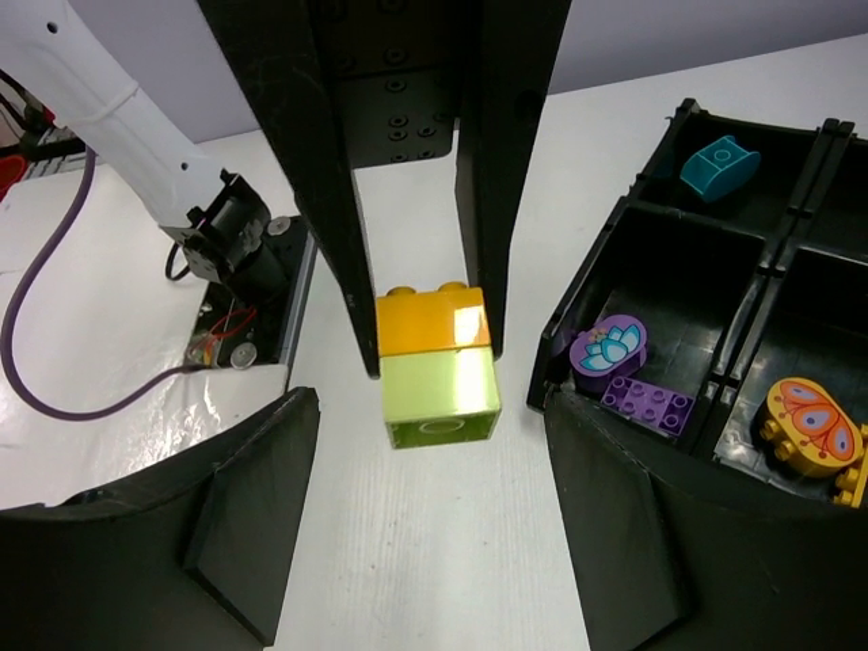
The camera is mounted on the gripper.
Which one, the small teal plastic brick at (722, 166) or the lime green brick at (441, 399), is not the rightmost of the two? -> the lime green brick
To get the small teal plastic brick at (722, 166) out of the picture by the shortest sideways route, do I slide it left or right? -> right
